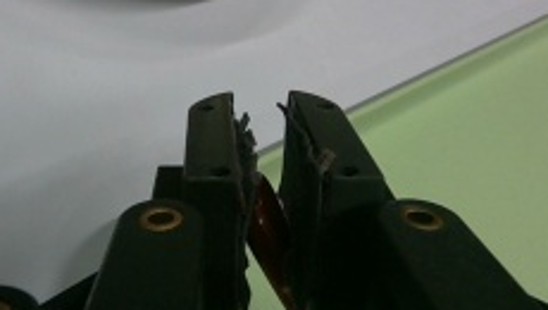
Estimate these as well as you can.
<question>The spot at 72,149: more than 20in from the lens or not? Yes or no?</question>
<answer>no</answer>
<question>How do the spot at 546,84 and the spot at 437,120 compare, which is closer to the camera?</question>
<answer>the spot at 437,120</answer>
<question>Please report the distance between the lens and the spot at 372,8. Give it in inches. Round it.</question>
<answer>11in</answer>
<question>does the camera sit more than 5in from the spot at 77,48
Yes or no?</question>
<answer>yes</answer>
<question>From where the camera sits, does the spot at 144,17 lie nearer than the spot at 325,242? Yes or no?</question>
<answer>no</answer>
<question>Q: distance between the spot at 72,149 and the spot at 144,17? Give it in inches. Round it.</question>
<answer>3in</answer>
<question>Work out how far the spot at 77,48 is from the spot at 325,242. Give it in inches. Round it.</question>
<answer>6in</answer>
